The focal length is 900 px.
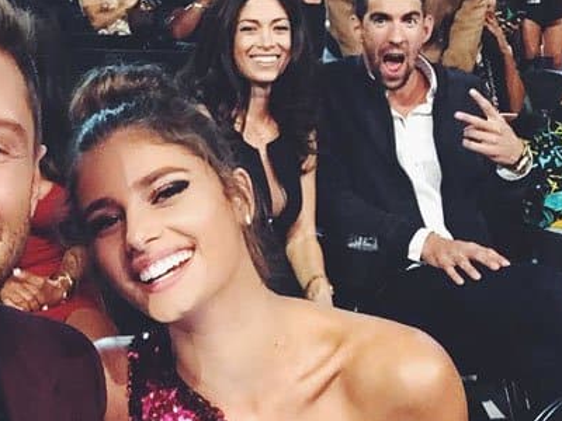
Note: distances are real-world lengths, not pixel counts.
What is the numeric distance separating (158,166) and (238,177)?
19cm

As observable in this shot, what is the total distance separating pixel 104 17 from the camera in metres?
4.10

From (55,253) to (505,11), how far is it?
11.6 feet

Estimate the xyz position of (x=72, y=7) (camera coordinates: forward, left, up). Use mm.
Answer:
(4271, 1010, 982)

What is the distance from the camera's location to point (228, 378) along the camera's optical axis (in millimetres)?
1342

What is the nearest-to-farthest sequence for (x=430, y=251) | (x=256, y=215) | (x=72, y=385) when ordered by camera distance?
(x=72, y=385), (x=256, y=215), (x=430, y=251)

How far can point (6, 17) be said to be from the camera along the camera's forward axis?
1129mm

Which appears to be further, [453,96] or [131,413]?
[453,96]

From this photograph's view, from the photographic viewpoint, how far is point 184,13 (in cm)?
399

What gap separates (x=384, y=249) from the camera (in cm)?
233

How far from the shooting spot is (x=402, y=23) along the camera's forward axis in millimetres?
2554

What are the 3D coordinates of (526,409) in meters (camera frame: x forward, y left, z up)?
(1.97, -0.53, -0.43)

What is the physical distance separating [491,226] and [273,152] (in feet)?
2.39

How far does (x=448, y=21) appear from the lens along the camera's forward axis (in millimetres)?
3307

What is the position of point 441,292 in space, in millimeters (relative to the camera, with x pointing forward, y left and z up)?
(2152, -382, -194)

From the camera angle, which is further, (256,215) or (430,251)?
(430,251)

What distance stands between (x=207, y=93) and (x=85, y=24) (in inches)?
69.5

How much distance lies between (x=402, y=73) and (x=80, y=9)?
7.43 feet

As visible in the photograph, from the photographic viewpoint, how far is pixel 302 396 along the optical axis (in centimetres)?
133

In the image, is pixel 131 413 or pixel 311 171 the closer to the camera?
pixel 131 413

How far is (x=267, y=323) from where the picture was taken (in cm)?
134

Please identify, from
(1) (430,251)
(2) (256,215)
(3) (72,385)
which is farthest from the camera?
(1) (430,251)

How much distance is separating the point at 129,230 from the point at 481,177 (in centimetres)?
159
